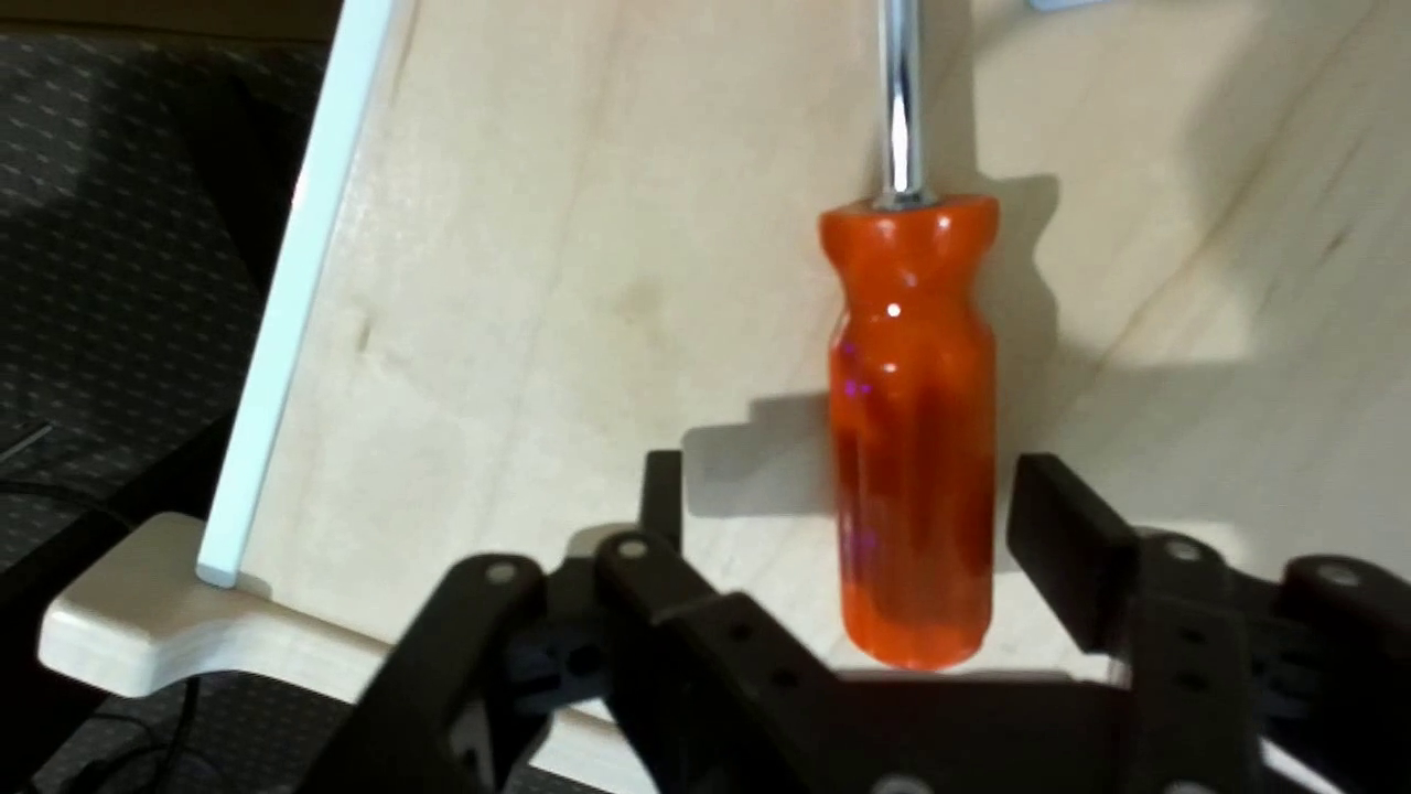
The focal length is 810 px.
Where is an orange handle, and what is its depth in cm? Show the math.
Position in the image: (915, 463)
Endpoints: (835, 334), (992, 335)
Apparent size = sqrt((992 - 835)**2 + (335 - 334)**2) = 157 px
Actual size ~ 2.6 cm
Depth = focal length * actual size / apparent size = 810 * 2.6 / 157 = 13.4 cm
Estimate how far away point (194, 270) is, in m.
0.87
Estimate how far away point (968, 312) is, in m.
0.13
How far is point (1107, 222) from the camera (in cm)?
15.2
